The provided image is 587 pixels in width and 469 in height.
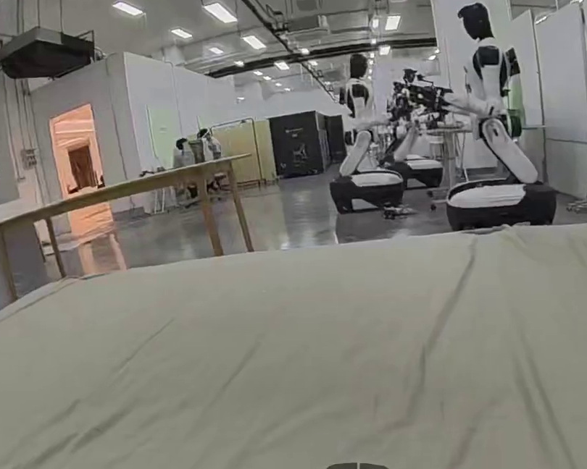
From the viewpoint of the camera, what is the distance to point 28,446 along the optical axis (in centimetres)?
43.0

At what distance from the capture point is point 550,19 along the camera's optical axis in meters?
2.985

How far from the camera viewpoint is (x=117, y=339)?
2.455 ft

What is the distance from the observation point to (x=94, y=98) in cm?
690.8

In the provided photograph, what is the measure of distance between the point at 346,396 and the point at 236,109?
8714 mm

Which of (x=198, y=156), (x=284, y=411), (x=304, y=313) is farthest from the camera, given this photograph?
(x=198, y=156)

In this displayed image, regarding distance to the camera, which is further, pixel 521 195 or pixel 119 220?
pixel 119 220

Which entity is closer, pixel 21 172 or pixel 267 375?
pixel 267 375

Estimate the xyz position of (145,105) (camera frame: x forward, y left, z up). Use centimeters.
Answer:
(726.9, 278.9, 244.0)

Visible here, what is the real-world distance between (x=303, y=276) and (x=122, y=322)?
41.2 cm

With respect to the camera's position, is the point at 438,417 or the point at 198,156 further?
the point at 198,156

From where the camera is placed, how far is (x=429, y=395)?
0.410m

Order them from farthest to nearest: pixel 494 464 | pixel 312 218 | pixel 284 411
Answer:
pixel 312 218 > pixel 284 411 > pixel 494 464

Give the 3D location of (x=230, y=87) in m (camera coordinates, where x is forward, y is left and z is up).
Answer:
(8.487, 1.387, 3.145)

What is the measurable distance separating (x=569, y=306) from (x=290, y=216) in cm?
409.5

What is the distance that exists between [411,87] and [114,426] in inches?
89.66

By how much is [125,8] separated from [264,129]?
4.100 m

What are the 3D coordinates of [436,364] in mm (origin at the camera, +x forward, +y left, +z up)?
(468, -176, -160)

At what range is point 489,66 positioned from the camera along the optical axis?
6.978 ft

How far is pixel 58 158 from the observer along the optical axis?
7.339m

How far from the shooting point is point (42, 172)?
738.2 cm

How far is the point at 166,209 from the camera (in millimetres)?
7304

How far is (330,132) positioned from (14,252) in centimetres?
673.8
